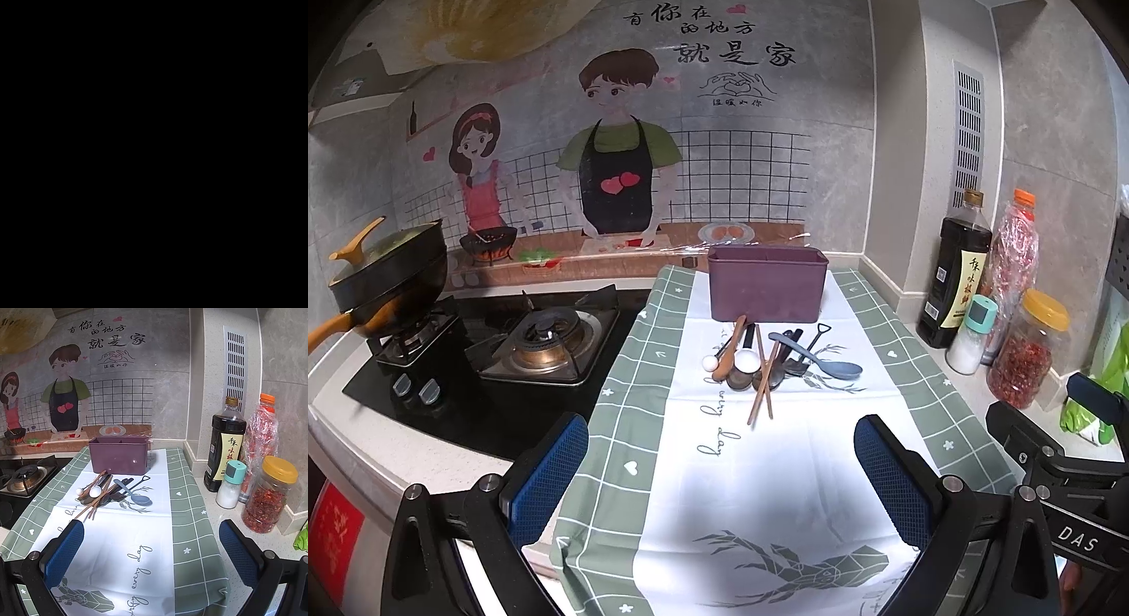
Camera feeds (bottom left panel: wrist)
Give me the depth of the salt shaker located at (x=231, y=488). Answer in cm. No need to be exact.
35 cm
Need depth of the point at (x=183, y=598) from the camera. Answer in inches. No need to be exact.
7 in
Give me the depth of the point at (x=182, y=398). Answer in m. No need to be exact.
0.61 m
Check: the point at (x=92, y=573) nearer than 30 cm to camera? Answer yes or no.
Yes
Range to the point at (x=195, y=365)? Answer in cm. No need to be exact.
47 cm
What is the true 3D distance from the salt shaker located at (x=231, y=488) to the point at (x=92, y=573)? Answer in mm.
349 mm
